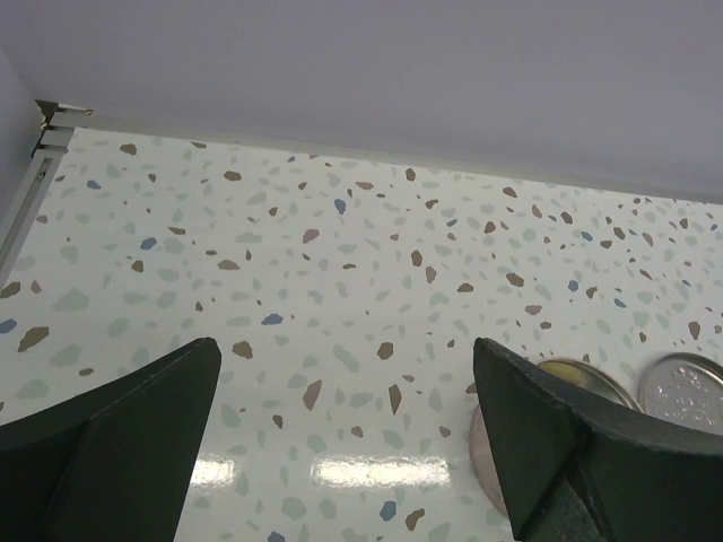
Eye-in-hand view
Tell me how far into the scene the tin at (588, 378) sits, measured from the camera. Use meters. 0.39 meters
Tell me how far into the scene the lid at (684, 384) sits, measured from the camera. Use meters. 0.46 meters
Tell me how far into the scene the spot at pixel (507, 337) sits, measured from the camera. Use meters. 0.45 meters
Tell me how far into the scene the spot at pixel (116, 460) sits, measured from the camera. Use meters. 0.09 meters
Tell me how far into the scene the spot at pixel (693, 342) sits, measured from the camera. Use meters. 0.49 meters
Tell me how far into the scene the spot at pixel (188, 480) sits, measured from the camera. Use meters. 0.12 meters
